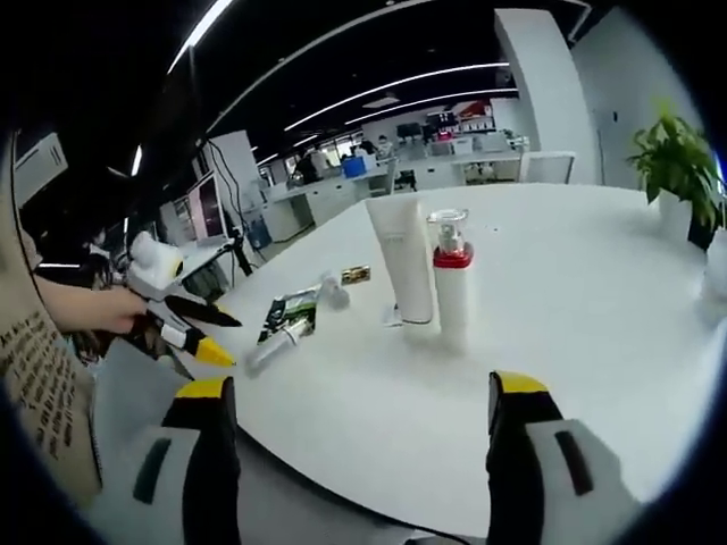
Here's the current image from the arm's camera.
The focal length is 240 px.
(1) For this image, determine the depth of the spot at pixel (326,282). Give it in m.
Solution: 0.483m
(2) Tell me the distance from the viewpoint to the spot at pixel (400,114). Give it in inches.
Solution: 181.0in
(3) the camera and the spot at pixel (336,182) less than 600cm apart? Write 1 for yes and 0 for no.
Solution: 1
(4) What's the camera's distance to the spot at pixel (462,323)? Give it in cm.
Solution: 24.3cm
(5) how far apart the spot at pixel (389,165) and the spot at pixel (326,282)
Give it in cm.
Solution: 220.3cm
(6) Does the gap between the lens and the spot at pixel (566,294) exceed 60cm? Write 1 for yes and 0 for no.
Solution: 0
